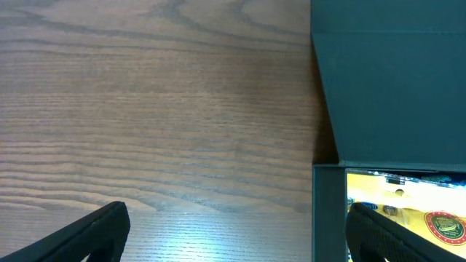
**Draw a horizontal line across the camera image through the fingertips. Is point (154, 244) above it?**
no

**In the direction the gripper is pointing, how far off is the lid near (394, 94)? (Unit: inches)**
6.1 inches

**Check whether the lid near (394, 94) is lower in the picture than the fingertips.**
no

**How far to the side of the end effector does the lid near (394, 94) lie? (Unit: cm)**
16.0 centimetres right

